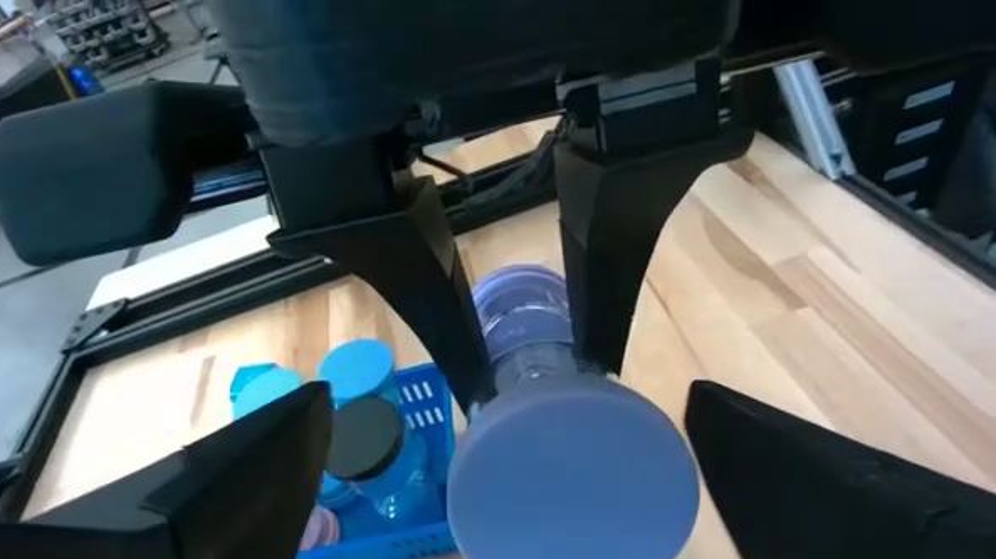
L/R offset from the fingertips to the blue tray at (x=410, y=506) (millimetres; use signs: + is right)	-40
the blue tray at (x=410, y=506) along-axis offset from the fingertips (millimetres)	152
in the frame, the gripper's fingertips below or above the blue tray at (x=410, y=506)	above
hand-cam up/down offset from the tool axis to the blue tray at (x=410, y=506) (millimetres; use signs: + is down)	154
